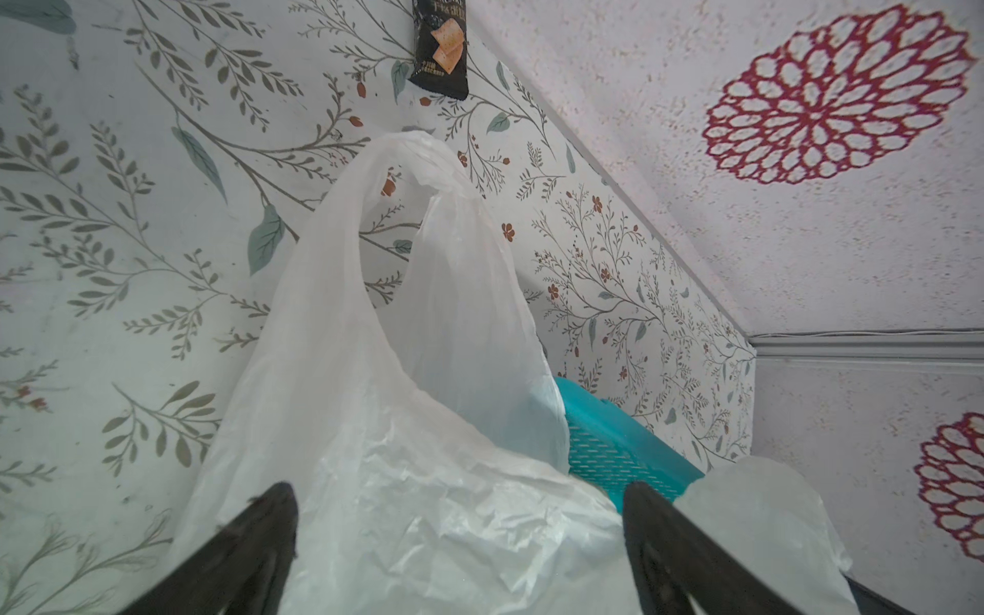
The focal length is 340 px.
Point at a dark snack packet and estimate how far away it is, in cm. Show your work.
Pixel: (428, 82)
Endpoints: (415, 49), (466, 49)
Span in pixels = 466 - 415 = 51 px
Physical span ~ 4.0 cm
Distance from the camera = focal length * physical span / span in pixels = 340 * 4.0 / 51 = 26.7 cm
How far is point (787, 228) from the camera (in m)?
0.447
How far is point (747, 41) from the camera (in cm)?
29.5
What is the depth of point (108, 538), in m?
0.157
